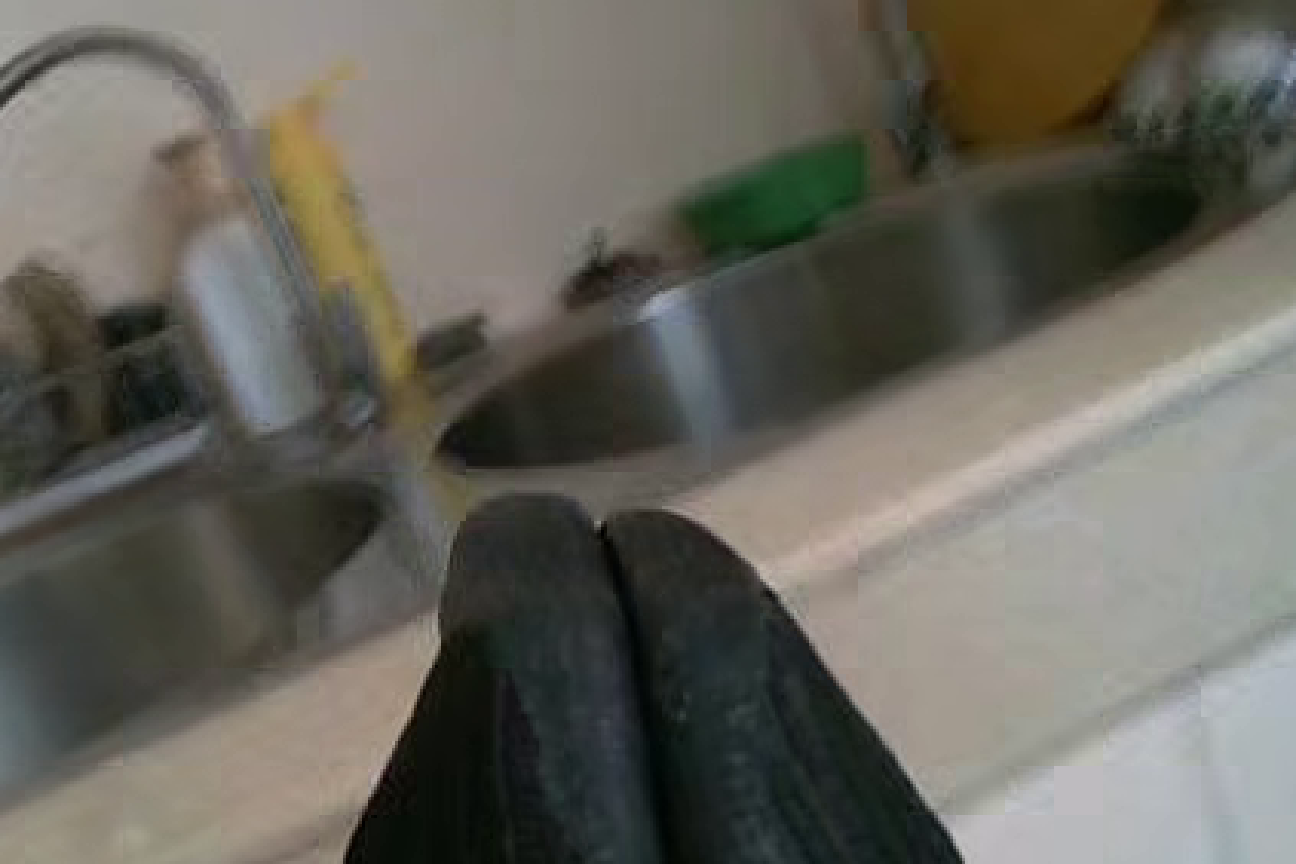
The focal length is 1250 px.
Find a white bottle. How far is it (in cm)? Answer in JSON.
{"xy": [231, 298], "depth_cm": 76.3}
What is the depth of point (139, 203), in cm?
80.4
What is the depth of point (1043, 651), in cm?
32.3
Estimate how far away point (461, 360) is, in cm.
82.2
